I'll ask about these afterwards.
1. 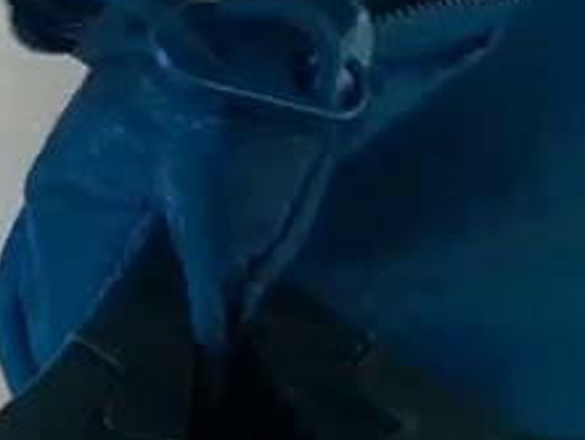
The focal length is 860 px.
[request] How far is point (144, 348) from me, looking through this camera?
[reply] 73 millimetres
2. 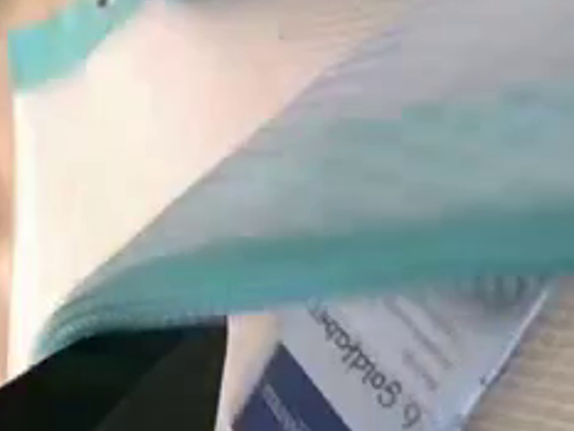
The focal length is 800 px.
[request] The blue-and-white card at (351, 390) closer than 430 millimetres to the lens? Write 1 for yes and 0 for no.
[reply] 1
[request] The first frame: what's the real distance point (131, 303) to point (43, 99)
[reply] 113 millimetres
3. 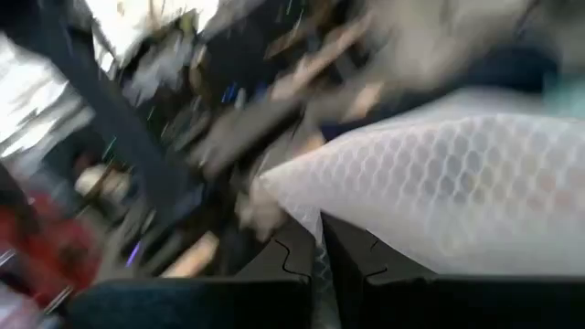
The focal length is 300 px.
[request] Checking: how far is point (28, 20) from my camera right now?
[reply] 312 millimetres
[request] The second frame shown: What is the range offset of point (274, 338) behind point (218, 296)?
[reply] 115 millimetres
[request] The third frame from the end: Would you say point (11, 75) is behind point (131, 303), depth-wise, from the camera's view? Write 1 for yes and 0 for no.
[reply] 1
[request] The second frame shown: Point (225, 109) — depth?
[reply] 250 millimetres
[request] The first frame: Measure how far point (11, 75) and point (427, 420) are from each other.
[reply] 142 millimetres
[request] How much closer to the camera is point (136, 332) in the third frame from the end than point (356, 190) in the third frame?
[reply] 27 millimetres
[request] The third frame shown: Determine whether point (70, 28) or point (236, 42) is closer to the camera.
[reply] point (70, 28)
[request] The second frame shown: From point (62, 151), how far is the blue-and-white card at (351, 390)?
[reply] 181 millimetres
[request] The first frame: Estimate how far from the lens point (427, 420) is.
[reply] 66 millimetres
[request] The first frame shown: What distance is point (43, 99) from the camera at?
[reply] 182 millimetres
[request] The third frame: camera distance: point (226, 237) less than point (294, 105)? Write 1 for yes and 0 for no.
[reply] 1
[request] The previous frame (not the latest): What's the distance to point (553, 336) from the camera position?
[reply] 157 millimetres
